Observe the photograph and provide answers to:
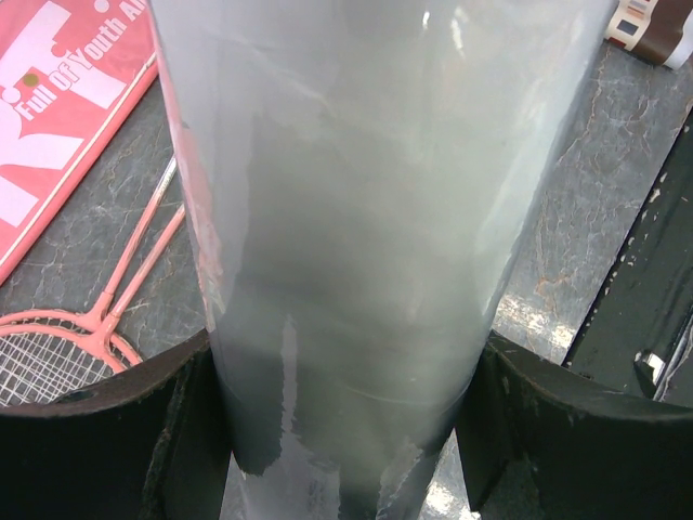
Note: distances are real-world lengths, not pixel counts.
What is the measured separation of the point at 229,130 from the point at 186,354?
0.054 metres

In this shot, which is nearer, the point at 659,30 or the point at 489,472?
the point at 489,472

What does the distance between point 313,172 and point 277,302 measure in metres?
0.026

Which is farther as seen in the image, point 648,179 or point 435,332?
point 648,179

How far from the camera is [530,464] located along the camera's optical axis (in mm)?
76

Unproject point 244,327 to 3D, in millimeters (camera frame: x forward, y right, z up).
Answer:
(82, -21, -13)

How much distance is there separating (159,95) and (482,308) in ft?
1.204

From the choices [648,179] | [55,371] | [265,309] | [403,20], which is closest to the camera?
[403,20]

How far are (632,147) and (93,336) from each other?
43.8 centimetres

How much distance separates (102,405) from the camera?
63mm

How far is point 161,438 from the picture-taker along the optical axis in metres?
0.076

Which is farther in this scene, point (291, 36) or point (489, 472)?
point (489, 472)

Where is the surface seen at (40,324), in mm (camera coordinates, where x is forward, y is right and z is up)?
(308, -229, -46)

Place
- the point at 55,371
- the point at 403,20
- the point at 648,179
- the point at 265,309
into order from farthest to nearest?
the point at 648,179
the point at 55,371
the point at 265,309
the point at 403,20

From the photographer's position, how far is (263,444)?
0.099 metres

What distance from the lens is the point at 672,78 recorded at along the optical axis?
345 millimetres

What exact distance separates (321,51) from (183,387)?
6.8 cm

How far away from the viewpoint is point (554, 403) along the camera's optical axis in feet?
0.222

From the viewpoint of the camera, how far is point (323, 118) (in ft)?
0.188

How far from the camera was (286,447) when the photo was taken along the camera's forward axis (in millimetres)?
96

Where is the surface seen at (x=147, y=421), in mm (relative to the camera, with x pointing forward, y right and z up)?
(71, -35, -27)

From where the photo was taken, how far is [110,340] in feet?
1.020

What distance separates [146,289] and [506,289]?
0.906ft
